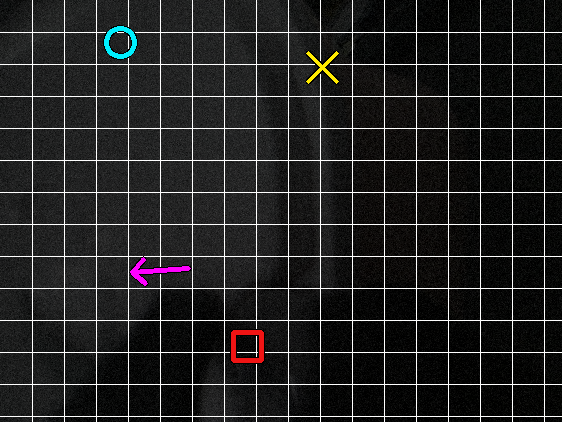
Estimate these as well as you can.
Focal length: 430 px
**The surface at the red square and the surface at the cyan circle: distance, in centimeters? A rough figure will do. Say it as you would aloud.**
eight centimetres

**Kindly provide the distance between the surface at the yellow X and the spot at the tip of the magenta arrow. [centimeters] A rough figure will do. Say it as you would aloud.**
eight centimetres

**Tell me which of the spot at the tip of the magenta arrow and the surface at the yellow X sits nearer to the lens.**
the surface at the yellow X

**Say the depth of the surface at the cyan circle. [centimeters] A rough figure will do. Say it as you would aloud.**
eleven centimetres

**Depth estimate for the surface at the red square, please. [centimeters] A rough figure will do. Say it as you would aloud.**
ten centimetres

